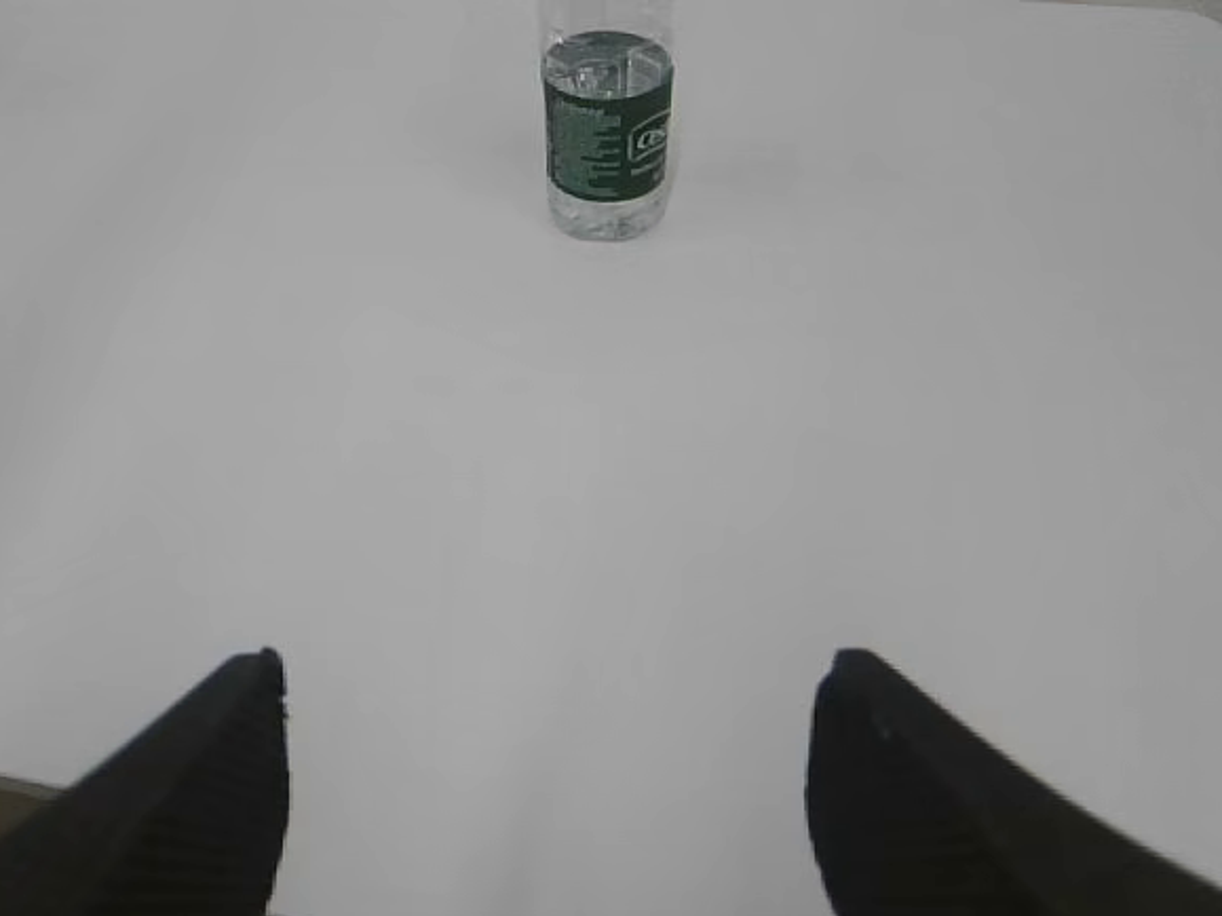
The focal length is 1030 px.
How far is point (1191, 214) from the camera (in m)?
0.508
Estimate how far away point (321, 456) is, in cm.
43.5
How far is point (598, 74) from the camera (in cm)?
44.9
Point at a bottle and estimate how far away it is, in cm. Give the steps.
Pixel: (611, 121)
Edges: (545, 120), (672, 120)
Size in the image = 672 - 545 = 127 px
Physical size ≈ 5.8 cm
Depth = focal length × physical size / size in the image = 1030 × 5.8 / 127 = 47.0 cm
